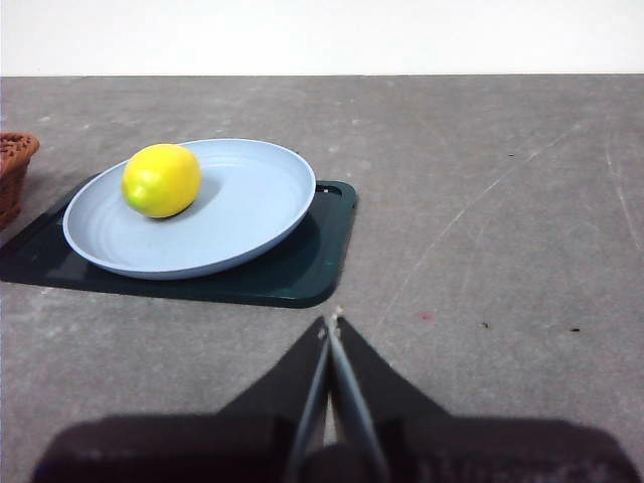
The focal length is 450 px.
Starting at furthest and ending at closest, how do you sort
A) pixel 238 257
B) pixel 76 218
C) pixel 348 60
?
pixel 348 60 > pixel 76 218 > pixel 238 257

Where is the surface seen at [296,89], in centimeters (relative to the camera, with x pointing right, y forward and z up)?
(-5.0, 68.0, 22.7)

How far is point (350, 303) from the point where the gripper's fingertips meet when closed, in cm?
18.4

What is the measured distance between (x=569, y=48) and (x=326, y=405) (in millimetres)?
719

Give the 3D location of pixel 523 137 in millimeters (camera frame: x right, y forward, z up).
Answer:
(214, 505, 114)

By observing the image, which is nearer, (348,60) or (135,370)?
(135,370)

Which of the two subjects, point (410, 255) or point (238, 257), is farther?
point (410, 255)

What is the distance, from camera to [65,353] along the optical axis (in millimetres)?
281

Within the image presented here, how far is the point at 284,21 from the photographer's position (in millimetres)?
697

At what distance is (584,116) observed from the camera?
0.544 metres

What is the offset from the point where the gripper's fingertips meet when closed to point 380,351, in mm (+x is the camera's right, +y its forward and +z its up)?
(30, 149, -37)

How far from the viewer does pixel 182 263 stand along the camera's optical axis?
33.7 cm

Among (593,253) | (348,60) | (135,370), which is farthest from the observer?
(348,60)

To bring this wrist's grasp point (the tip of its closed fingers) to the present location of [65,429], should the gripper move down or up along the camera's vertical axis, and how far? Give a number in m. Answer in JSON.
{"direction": "down", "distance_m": 0.070}

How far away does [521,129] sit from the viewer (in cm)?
52.3

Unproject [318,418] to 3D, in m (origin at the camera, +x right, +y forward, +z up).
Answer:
(-0.003, 0.102, -0.040)

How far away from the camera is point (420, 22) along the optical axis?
671mm

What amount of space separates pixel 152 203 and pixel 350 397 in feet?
1.008

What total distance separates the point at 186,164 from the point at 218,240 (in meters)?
0.075

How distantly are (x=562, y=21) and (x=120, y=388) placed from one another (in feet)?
2.323

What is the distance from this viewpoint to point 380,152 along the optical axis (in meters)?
0.492

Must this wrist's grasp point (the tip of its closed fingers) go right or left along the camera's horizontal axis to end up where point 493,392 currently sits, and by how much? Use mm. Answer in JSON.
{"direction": "right", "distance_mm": 87}

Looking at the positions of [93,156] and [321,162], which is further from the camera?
[93,156]

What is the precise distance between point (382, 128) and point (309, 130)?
8.9 centimetres

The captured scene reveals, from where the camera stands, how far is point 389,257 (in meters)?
0.345

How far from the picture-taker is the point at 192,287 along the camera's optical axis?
1.044 ft

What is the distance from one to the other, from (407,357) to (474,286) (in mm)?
81
